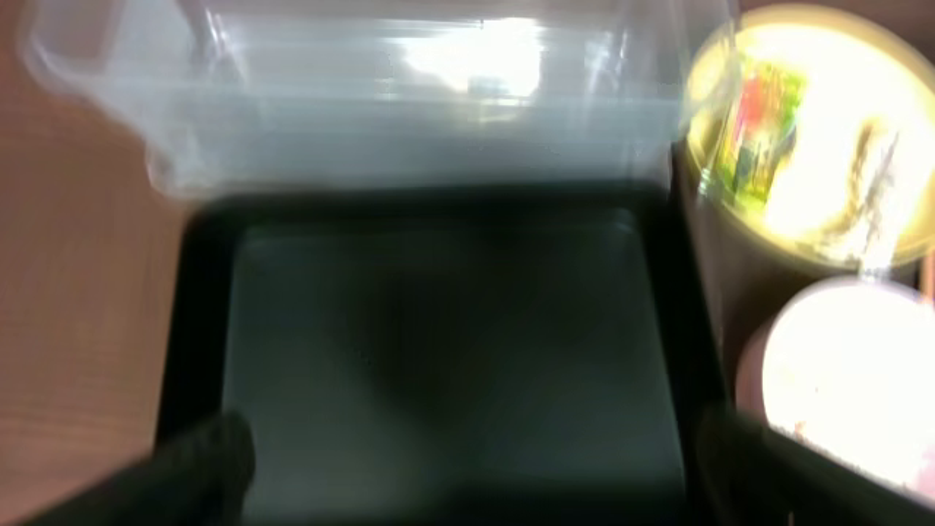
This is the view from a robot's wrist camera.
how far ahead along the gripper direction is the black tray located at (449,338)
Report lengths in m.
0.155 m.
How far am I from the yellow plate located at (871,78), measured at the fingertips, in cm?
40.2 cm.
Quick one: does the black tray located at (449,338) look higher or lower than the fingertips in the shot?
Higher.
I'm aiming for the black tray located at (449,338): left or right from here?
Left.
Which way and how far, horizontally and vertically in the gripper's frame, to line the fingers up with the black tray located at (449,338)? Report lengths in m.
Left 0.012 m; down 0.085 m.
